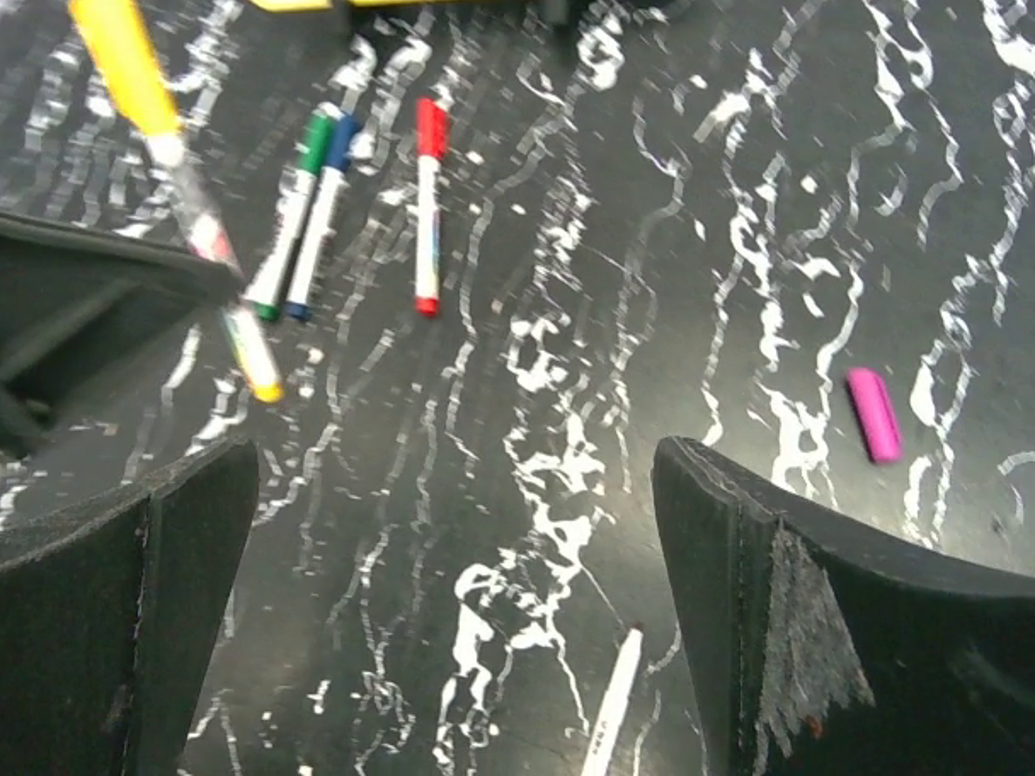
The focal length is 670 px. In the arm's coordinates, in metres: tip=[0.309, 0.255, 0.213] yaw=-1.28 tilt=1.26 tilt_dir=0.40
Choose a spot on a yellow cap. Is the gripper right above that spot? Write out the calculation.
Yellow cap: at (106, 14)
Spot straight below the gripper: (594, 542)
Gap right in the image: about -0.097 m
Gap up in the image: about 0.130 m
Image right, in the arm's axes = (cos(yaw), sin(yaw)) = (cos(-1.28), sin(-1.28)) = (0.287, -0.958)
Image up, in the arm's axes = (-sin(yaw), cos(yaw)) = (0.958, 0.287)
Move = gap right * image right + gap up * image up = -0.097 * (0.287, -0.958) + 0.130 * (0.958, 0.287) = (0.097, 0.130) m
Target = tip + move = (0.309, 0.255) + (0.097, 0.130) = (0.406, 0.385) m
Length of the move = sqrt(0.097^2 + 0.130^2) = 0.162 m
Lined up (within 0.02 m)? 0.162 >= 0.02, so no
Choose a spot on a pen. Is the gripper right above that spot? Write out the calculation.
Pen: at (332, 176)
Spot straight below the gripper: (594, 542)
Gap right in the image: about -0.146 m
Gap up in the image: about 0.230 m
Image right, in the arm's axes = (cos(yaw), sin(yaw)) = (cos(-1.28), sin(-1.28)) = (0.287, -0.958)
Image up, in the arm's axes = (-sin(yaw), cos(yaw)) = (0.958, 0.287)
Move = gap right * image right + gap up * image up = -0.146 * (0.287, -0.958) + 0.230 * (0.958, 0.287) = (0.178, 0.206) m
Target = tip + move = (0.309, 0.255) + (0.178, 0.206) = (0.487, 0.461) m
Length of the move = sqrt(0.178^2 + 0.206^2) = 0.272 m
Lined up (within 0.02 m)? 0.272 >= 0.02, so no
